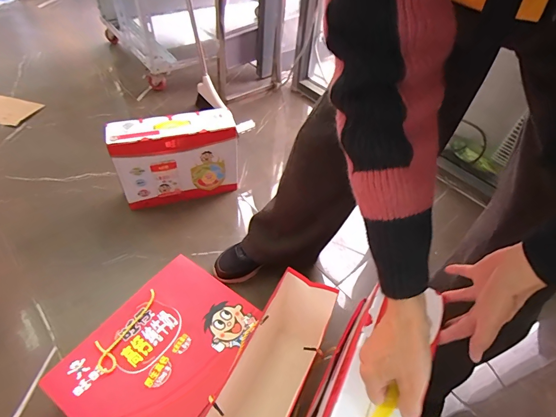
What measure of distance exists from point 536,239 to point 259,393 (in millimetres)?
579

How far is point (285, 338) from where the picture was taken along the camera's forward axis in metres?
0.774

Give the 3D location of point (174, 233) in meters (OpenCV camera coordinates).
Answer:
(-0.294, 0.072, 0.990)

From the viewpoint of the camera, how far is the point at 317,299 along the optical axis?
2.644ft

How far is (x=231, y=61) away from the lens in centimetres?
143.3

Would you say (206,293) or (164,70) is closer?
(206,293)

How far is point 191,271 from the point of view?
0.792m

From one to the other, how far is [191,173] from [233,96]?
569mm

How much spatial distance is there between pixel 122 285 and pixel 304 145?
0.600 meters

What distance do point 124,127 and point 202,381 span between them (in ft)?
2.086

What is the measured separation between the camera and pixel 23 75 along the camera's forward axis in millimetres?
1417

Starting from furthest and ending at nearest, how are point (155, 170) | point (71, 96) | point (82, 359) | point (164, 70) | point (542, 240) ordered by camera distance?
point (71, 96) > point (164, 70) > point (155, 170) > point (82, 359) > point (542, 240)

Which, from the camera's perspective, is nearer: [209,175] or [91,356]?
[91,356]

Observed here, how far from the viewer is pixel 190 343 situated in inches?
27.16

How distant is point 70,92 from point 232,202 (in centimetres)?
115.2

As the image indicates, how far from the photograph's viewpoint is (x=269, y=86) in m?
1.539

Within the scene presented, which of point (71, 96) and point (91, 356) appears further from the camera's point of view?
point (71, 96)

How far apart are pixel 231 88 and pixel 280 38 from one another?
0.300 meters

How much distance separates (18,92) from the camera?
1.414m

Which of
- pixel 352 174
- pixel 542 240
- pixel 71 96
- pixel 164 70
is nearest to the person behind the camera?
pixel 352 174

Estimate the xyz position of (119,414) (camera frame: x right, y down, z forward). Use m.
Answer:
(-0.270, 0.351, 0.594)

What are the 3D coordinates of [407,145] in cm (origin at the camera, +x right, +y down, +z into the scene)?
(10.8, -5.3, 29.2)

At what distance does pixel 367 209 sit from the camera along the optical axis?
320 millimetres
